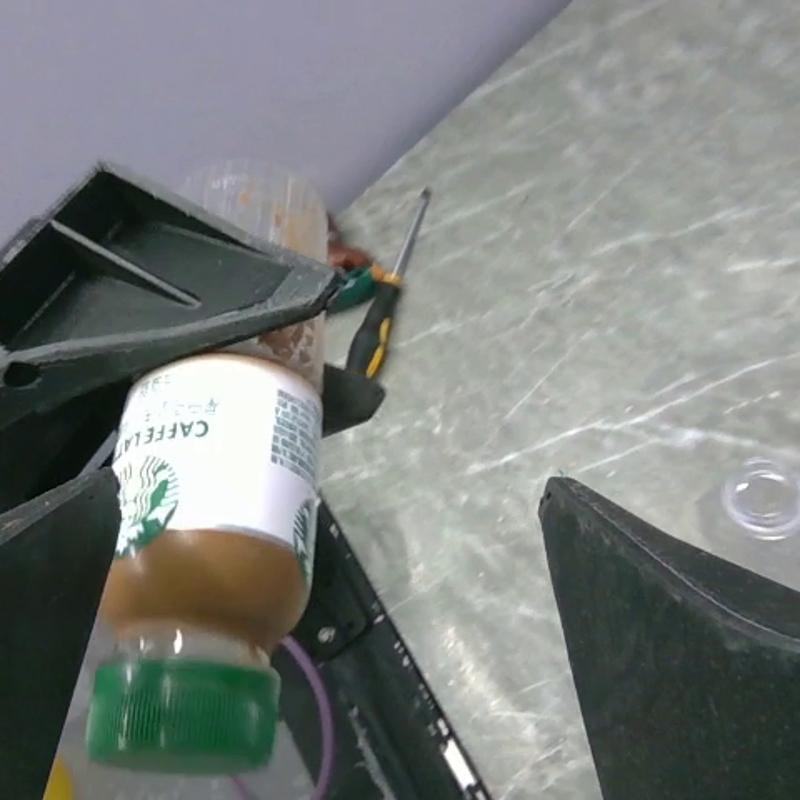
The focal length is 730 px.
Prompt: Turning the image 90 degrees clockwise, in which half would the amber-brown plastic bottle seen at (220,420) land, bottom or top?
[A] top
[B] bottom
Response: A

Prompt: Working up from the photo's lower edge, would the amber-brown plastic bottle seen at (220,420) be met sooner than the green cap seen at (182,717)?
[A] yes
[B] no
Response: B

